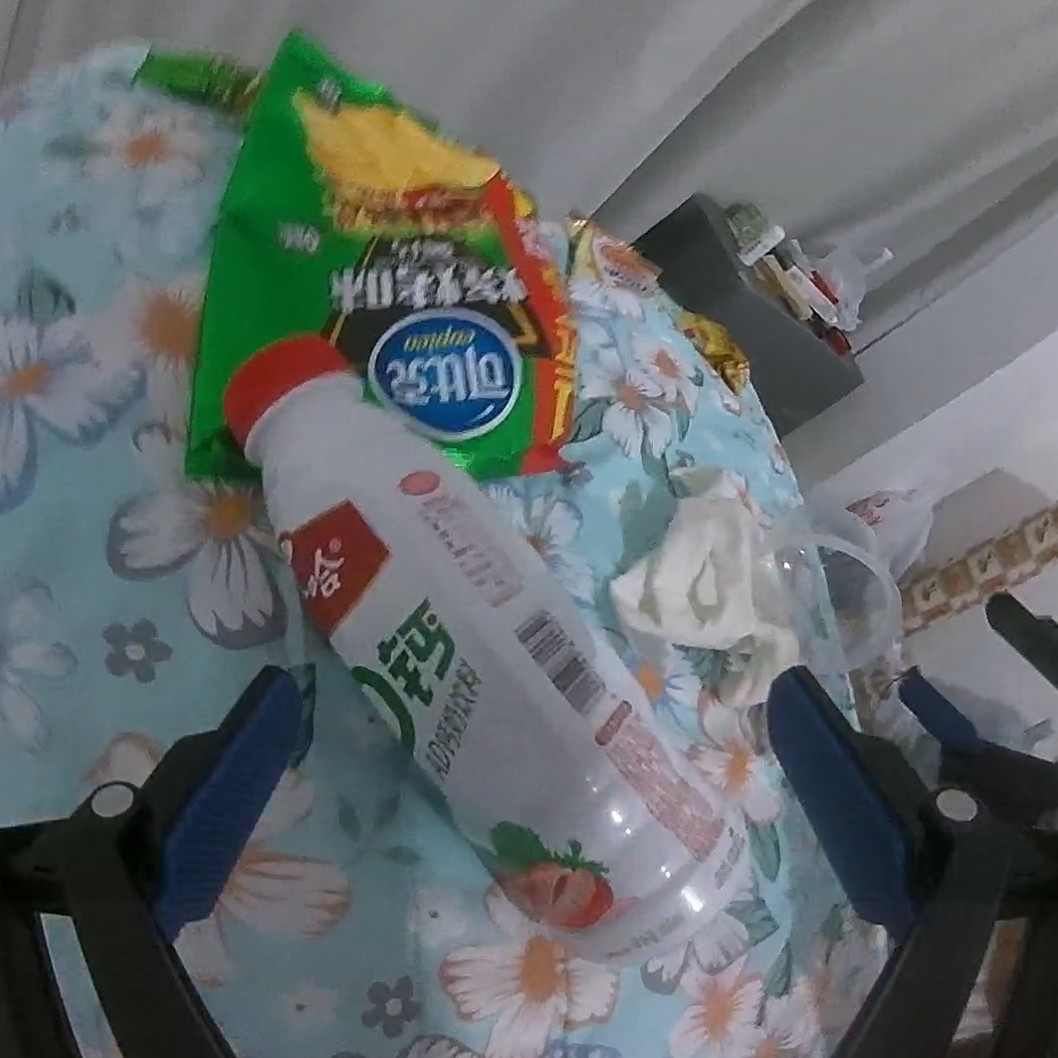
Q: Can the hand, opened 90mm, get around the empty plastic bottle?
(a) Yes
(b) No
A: (a)
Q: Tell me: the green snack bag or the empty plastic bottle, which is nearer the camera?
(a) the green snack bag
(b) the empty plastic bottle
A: (b)
